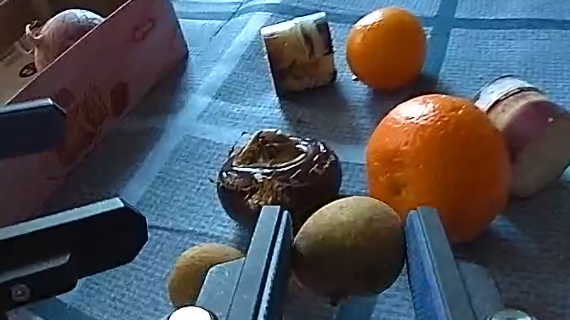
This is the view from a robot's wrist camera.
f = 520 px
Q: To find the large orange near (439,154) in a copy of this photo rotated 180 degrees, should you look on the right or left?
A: left
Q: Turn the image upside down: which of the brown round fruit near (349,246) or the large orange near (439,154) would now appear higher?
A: the brown round fruit
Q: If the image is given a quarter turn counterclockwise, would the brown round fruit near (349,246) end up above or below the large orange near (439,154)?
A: below
